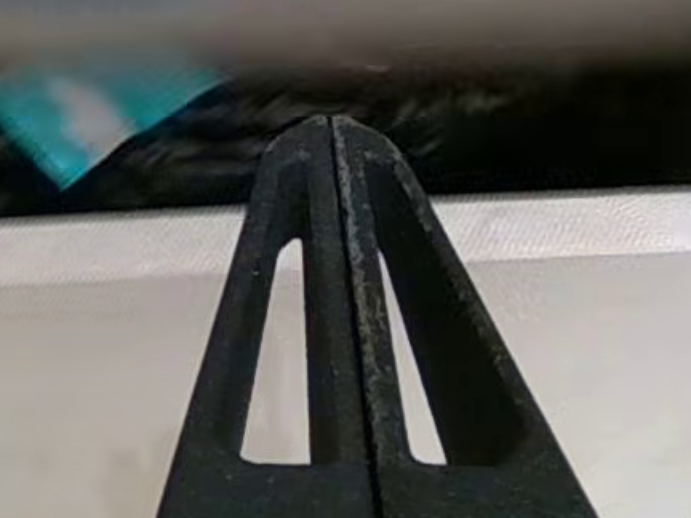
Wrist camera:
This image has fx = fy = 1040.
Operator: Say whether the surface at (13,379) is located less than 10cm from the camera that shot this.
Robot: no
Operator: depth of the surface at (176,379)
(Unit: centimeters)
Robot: approximately 31.7cm
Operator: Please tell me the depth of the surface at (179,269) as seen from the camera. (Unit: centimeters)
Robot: approximately 25.0cm
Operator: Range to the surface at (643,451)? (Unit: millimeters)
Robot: approximately 389mm
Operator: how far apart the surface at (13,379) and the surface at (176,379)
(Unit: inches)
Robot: approximately 1.9in
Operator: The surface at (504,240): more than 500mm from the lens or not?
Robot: no
